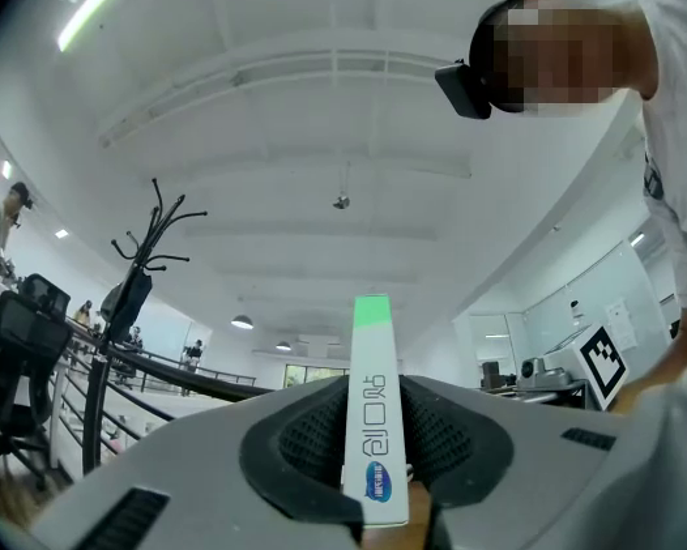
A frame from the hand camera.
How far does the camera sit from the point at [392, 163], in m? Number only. 2.872
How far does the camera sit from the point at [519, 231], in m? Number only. 1.836
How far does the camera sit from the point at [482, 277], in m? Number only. 2.628
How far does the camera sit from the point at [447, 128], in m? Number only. 2.232
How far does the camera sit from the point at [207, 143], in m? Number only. 2.665
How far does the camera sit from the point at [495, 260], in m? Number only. 2.316
